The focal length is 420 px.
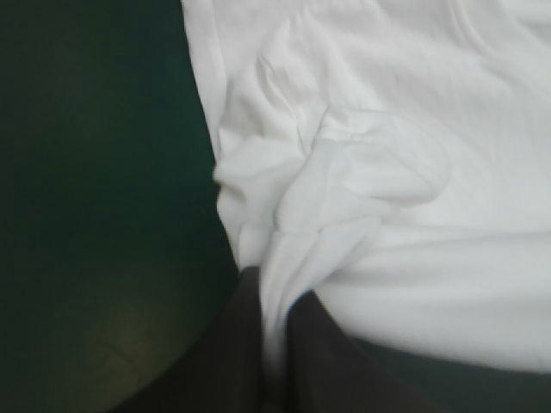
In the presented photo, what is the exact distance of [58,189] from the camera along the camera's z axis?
0.23 metres

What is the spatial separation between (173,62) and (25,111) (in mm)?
87

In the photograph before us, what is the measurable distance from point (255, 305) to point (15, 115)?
0.21 meters

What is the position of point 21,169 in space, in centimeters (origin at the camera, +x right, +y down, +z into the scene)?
(-13.6, -0.8, 23.3)

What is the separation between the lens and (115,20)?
24.5 centimetres

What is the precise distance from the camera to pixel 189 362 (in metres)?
0.07

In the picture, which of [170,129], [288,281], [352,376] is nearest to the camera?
[352,376]

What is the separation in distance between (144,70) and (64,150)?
62 mm

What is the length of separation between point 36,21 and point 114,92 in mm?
68

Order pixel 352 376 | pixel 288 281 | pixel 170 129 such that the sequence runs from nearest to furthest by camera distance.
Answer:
pixel 352 376
pixel 288 281
pixel 170 129

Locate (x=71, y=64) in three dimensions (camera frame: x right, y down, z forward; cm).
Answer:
(-11.4, -6.8, 24.3)

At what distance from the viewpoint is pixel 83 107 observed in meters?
0.24

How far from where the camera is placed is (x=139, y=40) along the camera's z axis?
24.1 cm

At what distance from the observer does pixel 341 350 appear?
0.251 feet

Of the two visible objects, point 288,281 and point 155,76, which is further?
point 155,76

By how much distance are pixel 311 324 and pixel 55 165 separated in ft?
0.64

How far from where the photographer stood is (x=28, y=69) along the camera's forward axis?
0.24 metres

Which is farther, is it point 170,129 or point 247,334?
point 170,129

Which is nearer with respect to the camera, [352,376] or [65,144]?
[352,376]

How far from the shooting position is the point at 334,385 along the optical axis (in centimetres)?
6.5

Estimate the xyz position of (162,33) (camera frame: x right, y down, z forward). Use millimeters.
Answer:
(-62, -85, 240)

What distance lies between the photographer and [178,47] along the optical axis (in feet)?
0.78

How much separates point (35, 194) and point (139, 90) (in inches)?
3.07
